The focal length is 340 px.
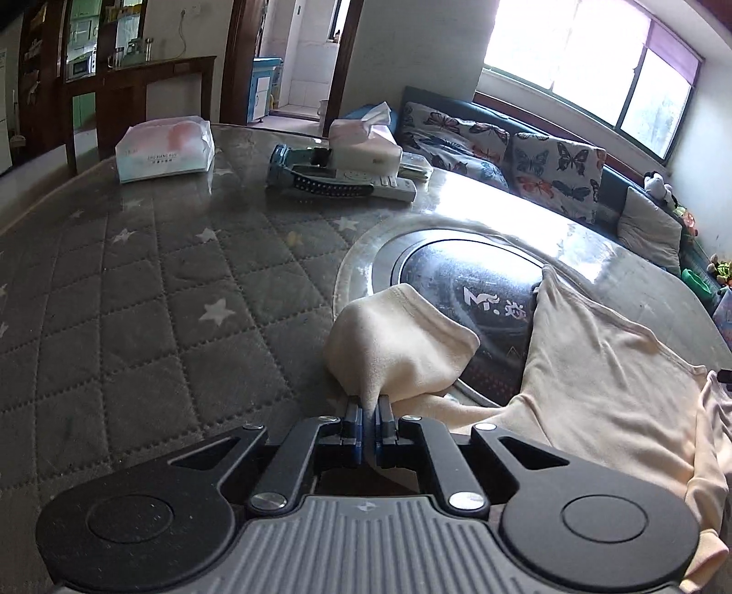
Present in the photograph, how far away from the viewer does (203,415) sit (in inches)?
6.42

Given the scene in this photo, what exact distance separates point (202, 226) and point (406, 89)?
75.13 inches

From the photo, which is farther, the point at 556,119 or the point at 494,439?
the point at 556,119

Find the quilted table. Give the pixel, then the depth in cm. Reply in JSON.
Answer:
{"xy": [173, 320], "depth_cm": 20.3}

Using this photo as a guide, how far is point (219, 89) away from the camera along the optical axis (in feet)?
6.015

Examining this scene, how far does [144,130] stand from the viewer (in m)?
0.309

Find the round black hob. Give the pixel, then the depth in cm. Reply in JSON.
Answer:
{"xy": [462, 283], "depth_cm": 30.6}

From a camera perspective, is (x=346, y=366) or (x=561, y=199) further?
(x=561, y=199)

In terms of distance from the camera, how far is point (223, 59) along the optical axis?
5.464ft

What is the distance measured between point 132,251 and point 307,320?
178 millimetres

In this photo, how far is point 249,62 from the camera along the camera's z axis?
1.804 m

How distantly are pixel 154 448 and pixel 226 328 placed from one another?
0.093 metres

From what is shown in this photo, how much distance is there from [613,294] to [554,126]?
2.315m

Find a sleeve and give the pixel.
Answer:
(398, 338)

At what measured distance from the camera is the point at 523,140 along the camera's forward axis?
1.620 meters

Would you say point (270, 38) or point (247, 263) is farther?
point (270, 38)

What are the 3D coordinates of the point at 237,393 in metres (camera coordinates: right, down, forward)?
(-0.073, 0.041, 0.178)

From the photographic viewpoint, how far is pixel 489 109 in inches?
67.75

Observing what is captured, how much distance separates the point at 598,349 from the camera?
0.904 ft

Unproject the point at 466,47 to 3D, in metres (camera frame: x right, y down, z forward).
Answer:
(0.590, -1.641, 1.479)
